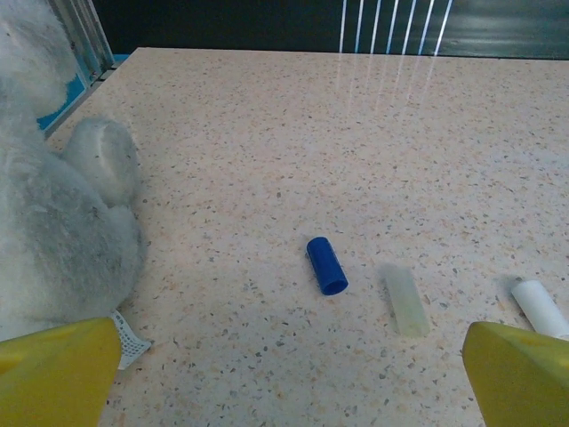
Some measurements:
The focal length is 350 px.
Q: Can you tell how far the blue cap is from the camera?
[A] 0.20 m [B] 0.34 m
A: [A] 0.20 m
